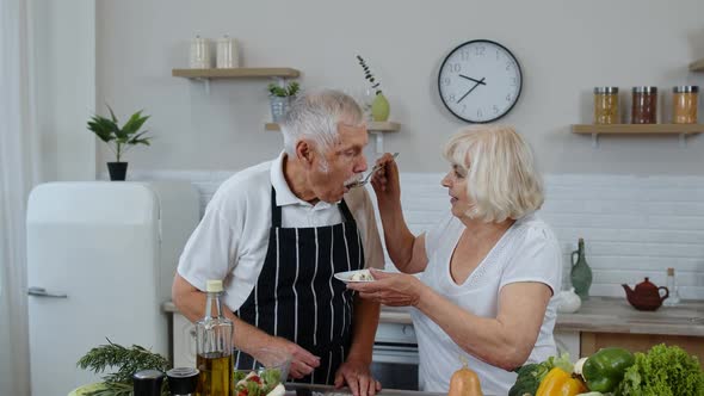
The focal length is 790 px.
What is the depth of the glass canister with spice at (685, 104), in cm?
386.3
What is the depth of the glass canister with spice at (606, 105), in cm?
393.9
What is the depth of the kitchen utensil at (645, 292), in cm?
369.7
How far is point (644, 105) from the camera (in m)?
3.912
